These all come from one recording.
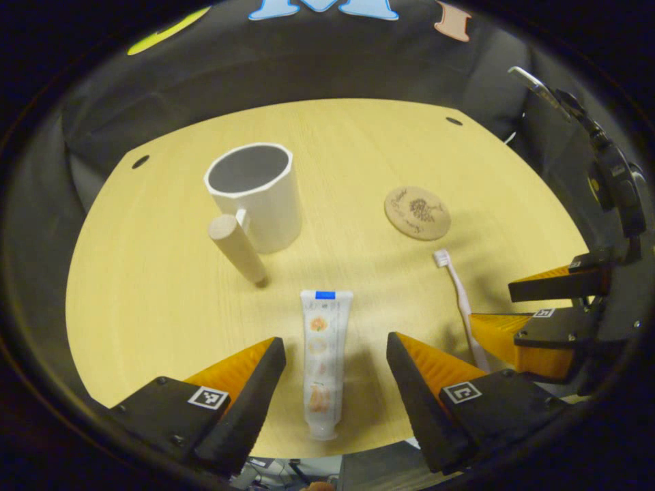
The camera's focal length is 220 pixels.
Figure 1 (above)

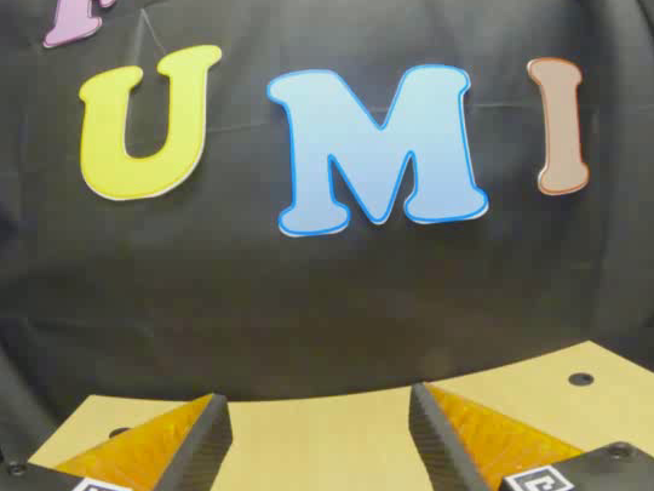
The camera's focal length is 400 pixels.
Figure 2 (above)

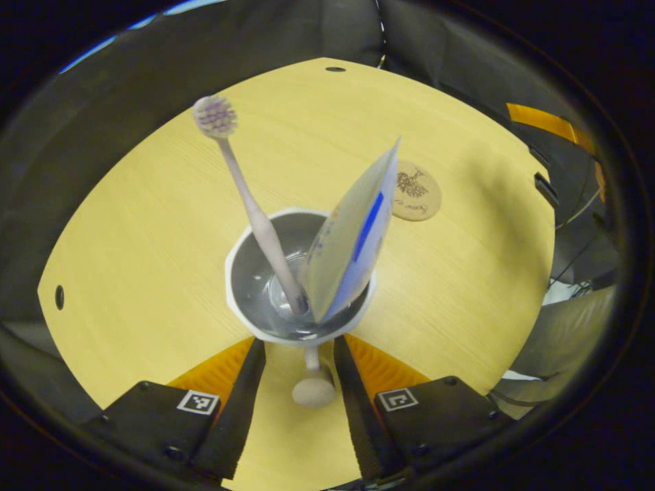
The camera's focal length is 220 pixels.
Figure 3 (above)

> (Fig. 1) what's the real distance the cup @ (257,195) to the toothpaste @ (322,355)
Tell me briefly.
The distance is about 16.4 centimetres.
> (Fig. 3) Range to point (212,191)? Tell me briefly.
Roughly 23.2 centimetres.
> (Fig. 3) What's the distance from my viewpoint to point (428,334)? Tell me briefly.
18.1 centimetres from the camera.
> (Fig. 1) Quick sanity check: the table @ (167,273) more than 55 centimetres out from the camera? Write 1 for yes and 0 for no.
0
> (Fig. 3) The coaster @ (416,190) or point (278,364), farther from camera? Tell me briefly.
The coaster @ (416,190) is the farther one.
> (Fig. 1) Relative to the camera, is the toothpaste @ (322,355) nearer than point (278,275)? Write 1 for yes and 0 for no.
1
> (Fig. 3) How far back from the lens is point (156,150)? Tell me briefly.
26.2 centimetres.
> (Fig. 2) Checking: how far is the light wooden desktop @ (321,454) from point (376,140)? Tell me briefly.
Somewhere around 61.9 centimetres.
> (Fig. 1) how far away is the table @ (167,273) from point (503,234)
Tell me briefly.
~48.9 centimetres
